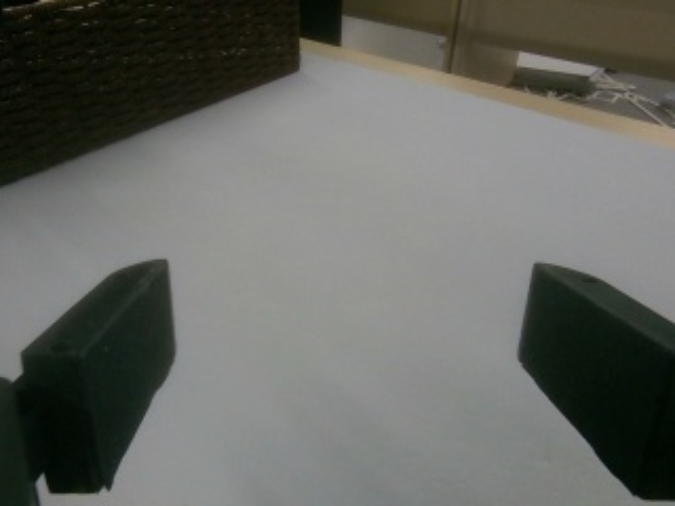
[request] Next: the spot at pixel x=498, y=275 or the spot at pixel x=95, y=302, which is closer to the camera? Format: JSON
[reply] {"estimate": "spot at pixel x=95, y=302"}
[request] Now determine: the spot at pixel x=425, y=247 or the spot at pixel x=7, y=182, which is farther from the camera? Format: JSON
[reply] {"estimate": "spot at pixel x=7, y=182"}
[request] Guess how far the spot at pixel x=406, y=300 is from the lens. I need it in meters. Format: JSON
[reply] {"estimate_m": 0.263}
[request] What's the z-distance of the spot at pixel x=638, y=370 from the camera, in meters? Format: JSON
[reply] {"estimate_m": 0.075}
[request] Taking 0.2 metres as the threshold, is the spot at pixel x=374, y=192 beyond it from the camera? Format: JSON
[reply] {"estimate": true}
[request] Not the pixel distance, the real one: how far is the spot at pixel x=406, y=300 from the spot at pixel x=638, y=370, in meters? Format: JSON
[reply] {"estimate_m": 0.189}
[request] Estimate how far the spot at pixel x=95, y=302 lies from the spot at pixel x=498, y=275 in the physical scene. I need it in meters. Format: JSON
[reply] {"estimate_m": 0.245}
